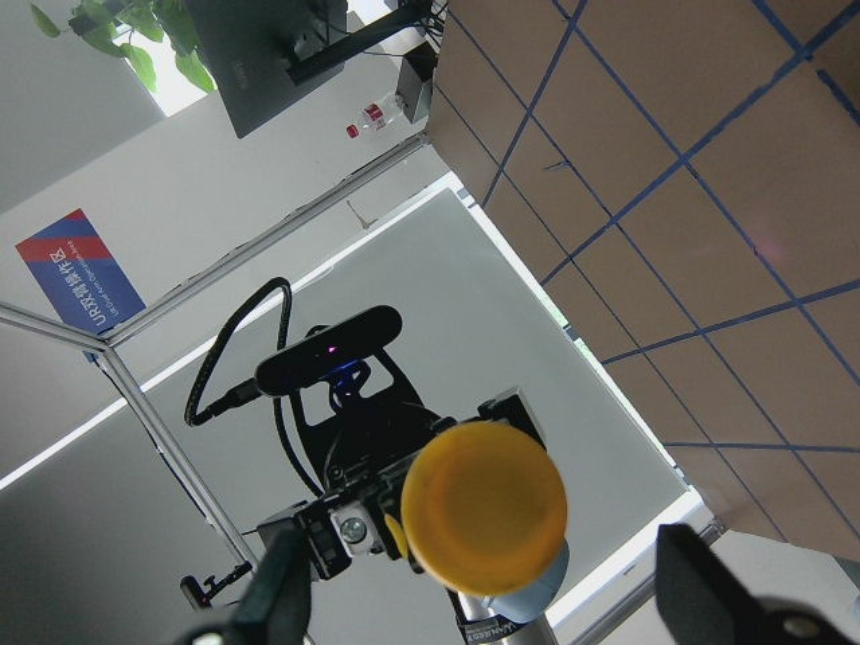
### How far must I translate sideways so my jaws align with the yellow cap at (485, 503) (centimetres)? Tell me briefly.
Roughly 0.1 cm right for the yellow cap at (485, 503).

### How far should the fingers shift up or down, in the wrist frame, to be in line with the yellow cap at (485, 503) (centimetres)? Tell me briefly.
Target offset 1.5 cm up.

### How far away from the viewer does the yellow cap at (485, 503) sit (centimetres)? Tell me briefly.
Estimated at 15.3 cm.

